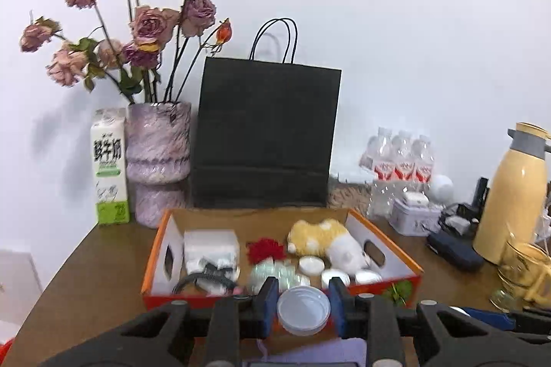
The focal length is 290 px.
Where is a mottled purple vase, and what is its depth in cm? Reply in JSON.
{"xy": [158, 156], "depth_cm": 44.8}
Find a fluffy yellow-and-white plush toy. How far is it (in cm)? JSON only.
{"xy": [326, 243], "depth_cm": 45.8}
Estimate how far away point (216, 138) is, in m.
0.477
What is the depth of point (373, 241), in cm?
45.1
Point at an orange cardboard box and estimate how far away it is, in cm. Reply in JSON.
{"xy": [161, 252], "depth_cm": 32.3}
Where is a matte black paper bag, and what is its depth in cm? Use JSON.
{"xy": [264, 133], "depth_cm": 49.5}
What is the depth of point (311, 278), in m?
0.423
